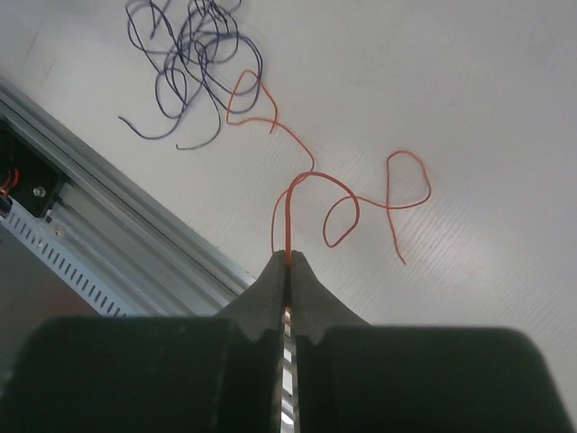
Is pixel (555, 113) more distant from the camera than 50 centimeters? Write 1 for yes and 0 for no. 0
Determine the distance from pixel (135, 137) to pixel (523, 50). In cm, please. 41.0 centimeters.
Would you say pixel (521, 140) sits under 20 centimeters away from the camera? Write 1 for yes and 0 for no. 0
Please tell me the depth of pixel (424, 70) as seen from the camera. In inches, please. 13.3 inches.
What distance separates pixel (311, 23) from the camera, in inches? 14.1 inches.
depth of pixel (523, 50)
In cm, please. 32.0 centimeters.
